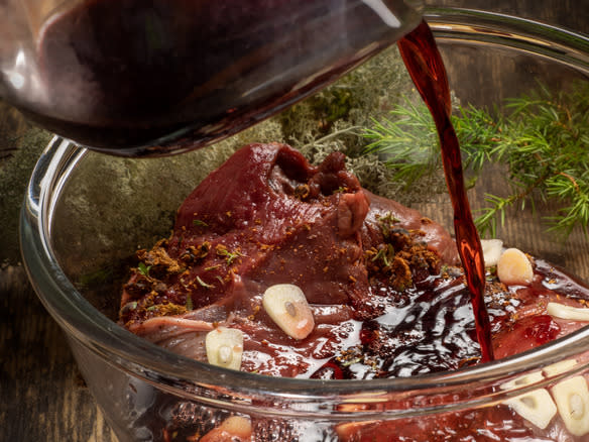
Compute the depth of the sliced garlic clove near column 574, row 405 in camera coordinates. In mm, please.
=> About 406 mm
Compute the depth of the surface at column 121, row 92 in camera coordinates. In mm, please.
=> About 352 mm
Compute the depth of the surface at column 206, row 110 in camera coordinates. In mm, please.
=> About 360 mm
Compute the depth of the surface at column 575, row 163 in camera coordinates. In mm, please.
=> About 549 mm
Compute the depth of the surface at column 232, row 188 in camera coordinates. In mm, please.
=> About 509 mm
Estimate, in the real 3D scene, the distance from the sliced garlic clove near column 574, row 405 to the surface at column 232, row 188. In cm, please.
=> About 17.6 cm
